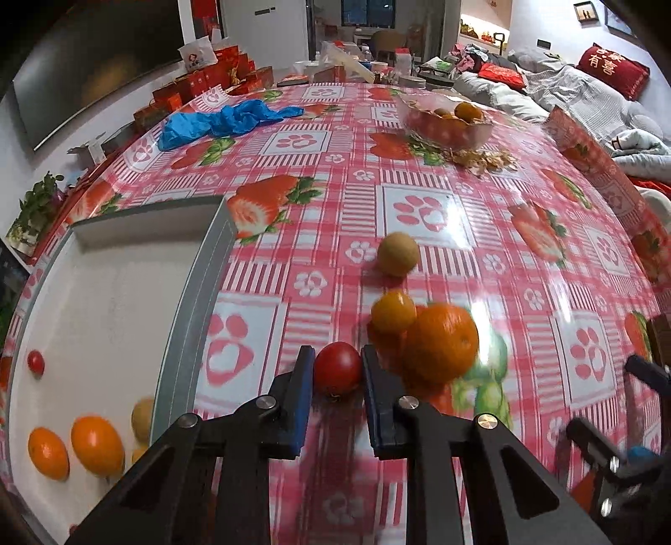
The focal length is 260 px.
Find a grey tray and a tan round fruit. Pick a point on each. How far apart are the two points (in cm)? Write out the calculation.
Grey tray: pixel (191, 302), depth ≈ 12.0 cm
Tan round fruit: pixel (397, 255), depth ≈ 14.4 cm
Gap in the image plane ≈ 11.3 cm
Depth gap = 14.4 - 12.0 = 2.4 cm
Distance = sqrt(gap in the image plane^2 + depth gap^2) = sqrt(11.3^2 + 2.4^2) = 11.6 cm
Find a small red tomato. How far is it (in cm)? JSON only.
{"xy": [338, 372], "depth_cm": 10.6}
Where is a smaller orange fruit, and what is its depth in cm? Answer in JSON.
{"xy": [393, 311], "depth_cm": 12.5}
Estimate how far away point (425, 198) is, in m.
0.204
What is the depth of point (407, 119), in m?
0.246
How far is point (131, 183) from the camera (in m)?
0.245
